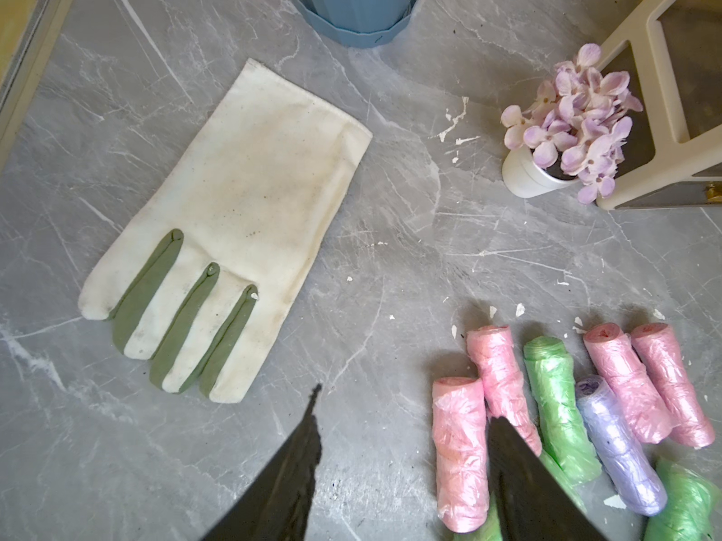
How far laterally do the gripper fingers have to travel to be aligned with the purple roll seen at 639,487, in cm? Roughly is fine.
right: 21
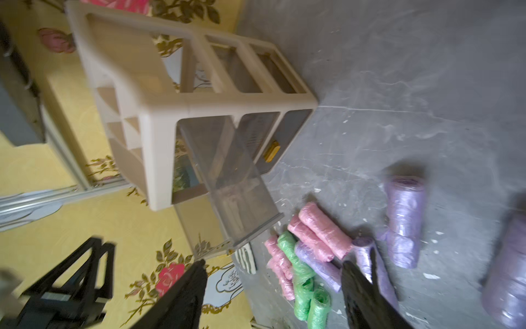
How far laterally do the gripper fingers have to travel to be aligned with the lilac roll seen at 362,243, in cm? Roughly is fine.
right: 14
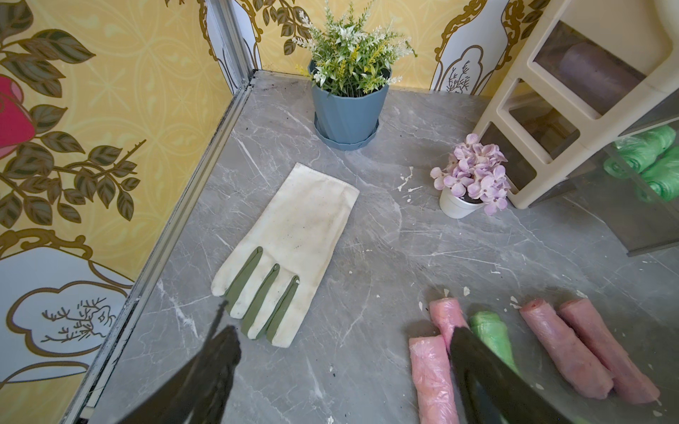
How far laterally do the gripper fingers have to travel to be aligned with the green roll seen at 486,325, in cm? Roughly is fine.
right: 18
